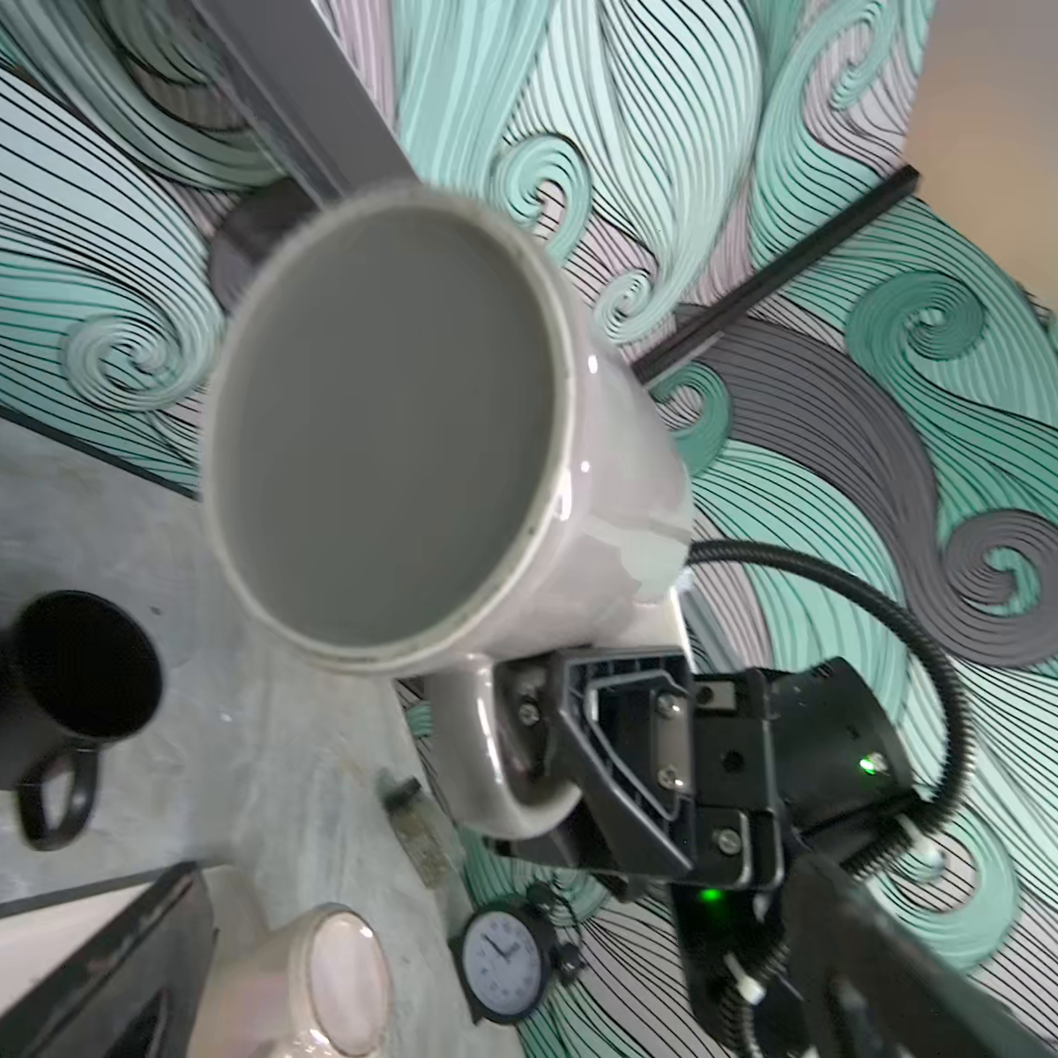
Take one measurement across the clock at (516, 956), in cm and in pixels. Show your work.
Actual size ≈ 11.2 cm
Opposite edges: (460, 978), (559, 940)
Size in the image = √((559 − 460)² + (978 − 940)²) = 106 px
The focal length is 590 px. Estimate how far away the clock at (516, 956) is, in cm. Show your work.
Distance = focal length × actual size ÷ size in the image = 590 × 11.2 ÷ 106 = 62.3 cm
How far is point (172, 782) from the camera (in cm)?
46.0
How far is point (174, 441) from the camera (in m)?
0.650
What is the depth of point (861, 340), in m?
0.792
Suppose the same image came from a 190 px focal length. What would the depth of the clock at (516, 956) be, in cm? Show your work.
Distance = focal length × actual size ÷ size in the image = 190 × 11.2 ÷ 106 = 20.1 cm
